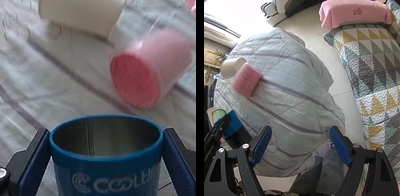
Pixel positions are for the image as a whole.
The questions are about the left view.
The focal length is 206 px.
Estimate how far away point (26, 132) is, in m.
0.19
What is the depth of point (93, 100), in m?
0.21
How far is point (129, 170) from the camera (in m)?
0.08
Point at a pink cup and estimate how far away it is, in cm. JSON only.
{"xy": [149, 73], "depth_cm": 17.0}
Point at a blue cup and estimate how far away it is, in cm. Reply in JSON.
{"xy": [106, 179], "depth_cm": 8.3}
